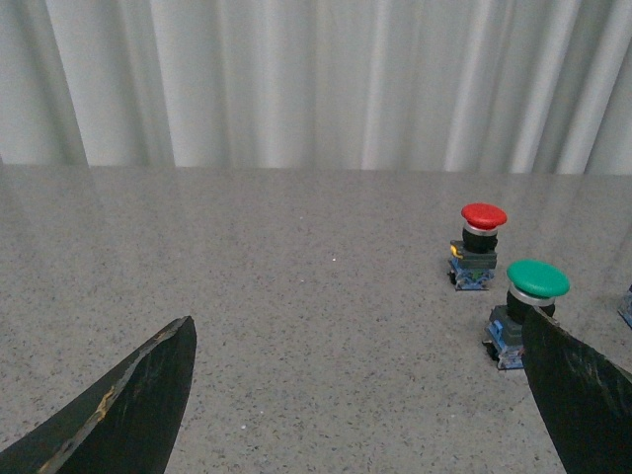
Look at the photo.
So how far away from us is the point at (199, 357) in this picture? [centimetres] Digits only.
29.5
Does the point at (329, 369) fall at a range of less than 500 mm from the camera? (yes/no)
Yes
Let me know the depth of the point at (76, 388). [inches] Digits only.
10.6
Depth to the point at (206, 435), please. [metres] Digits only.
0.240
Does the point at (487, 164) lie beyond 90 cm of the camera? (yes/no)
No
